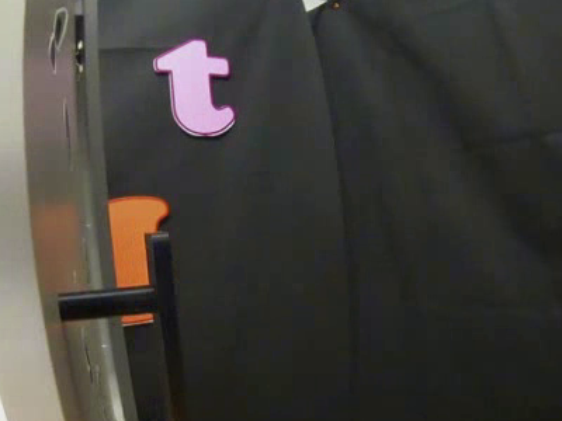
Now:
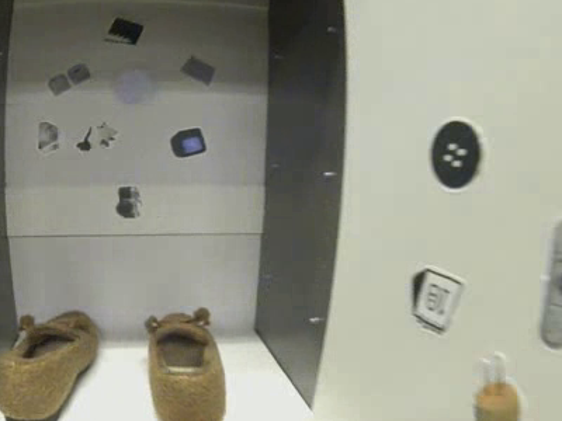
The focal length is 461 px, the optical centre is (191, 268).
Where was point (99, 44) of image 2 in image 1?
out of view
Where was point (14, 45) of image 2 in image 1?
out of view
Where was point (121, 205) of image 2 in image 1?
out of view
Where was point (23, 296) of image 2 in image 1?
out of view
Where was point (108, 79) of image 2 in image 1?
out of view
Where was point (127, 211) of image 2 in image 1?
out of view
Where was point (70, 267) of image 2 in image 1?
out of view
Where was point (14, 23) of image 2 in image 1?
out of view
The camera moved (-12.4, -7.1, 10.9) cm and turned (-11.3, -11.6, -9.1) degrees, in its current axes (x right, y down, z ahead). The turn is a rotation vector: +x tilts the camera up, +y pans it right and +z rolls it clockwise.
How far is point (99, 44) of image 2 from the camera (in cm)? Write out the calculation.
Match in image 1: out of view, so can't triangulate
Depth by eye: about 53.7 cm
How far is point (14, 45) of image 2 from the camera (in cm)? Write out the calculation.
Match in image 1: out of view, so can't triangulate
Depth by eye: about 51.2 cm
